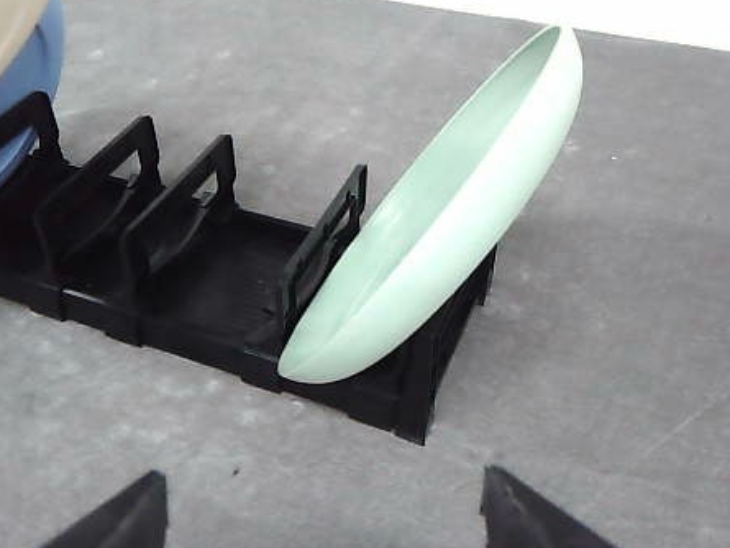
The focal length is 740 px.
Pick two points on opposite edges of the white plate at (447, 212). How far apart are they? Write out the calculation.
Real size ≈ 16.3 cm
Opposite edges: (308, 382), (578, 52)
Size in the image = √((578 − 308)² + (382 − 52)²) = 426 px
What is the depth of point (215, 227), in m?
0.466
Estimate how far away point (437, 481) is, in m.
0.350
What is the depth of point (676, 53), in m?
0.626
